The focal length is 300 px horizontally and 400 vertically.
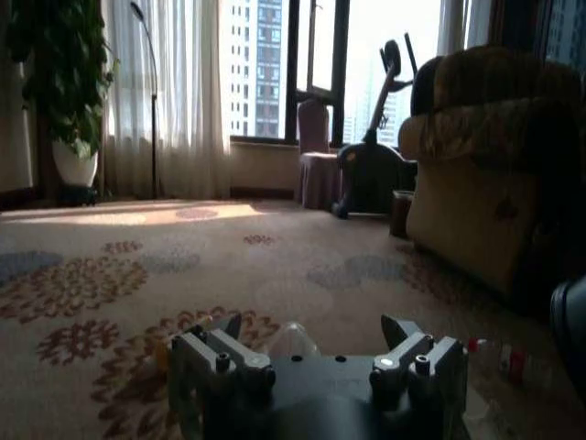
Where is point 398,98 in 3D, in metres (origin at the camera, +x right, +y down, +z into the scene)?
(1.269, -1.146, 3.665)

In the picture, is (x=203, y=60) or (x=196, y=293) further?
(x=203, y=60)

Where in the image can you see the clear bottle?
[502,358]

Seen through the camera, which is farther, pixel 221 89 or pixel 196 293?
pixel 221 89

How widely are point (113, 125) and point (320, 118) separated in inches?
86.53

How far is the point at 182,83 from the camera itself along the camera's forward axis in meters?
3.135

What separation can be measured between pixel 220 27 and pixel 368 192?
201.1 cm

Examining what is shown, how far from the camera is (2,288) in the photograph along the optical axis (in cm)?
116.5

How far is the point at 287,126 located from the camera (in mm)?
3577

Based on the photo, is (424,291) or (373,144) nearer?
(424,291)

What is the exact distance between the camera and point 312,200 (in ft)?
10.023

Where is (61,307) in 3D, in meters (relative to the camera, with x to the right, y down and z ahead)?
(-0.843, 0.231, 1.063)

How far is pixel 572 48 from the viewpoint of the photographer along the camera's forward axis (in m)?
2.924

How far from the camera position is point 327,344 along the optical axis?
96.4 centimetres

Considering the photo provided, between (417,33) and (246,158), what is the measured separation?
2447 mm

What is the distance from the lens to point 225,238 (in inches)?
76.32

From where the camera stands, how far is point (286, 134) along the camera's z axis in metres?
3.586

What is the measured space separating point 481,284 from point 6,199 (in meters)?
3.306
